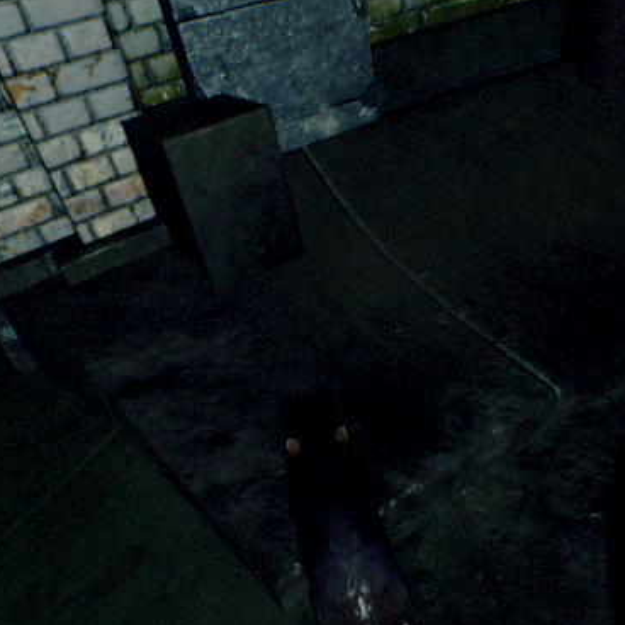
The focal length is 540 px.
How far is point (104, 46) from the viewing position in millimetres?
1746

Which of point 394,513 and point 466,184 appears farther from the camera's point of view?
point 466,184

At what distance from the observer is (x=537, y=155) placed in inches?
81.4

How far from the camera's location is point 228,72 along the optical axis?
187cm

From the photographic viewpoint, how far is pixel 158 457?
134 centimetres

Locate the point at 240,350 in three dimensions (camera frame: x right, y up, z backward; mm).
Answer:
(-205, -111, -1544)

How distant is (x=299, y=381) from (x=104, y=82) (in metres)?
1.17

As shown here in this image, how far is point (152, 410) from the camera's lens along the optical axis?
1412mm

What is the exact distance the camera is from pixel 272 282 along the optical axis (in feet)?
5.68

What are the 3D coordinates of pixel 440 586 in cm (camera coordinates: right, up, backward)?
(25, -54, -104)

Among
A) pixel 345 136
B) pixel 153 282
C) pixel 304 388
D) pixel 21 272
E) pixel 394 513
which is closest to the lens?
pixel 394 513

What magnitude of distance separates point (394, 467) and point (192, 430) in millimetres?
512

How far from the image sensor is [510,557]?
1055mm

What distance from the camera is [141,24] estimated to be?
1.87m

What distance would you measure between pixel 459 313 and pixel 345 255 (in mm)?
442

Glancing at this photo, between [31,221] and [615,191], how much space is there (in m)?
2.06

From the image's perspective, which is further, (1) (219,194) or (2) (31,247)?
(2) (31,247)

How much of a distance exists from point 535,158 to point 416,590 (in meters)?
1.64

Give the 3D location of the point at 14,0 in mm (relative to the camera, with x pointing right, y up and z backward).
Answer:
(-849, 884, -1593)

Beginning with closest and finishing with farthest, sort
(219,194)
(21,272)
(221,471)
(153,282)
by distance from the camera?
1. (221,471)
2. (219,194)
3. (153,282)
4. (21,272)

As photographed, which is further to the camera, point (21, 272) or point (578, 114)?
point (578, 114)

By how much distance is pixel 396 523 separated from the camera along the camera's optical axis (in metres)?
1.13

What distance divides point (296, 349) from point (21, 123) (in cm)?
122
